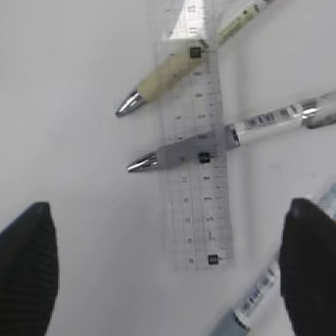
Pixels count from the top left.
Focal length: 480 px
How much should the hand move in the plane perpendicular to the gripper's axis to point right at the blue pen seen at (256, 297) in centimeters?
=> right by 4.5; down by 10.6
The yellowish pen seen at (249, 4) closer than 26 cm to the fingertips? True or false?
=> True.
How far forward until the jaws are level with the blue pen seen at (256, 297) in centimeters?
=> 7.6
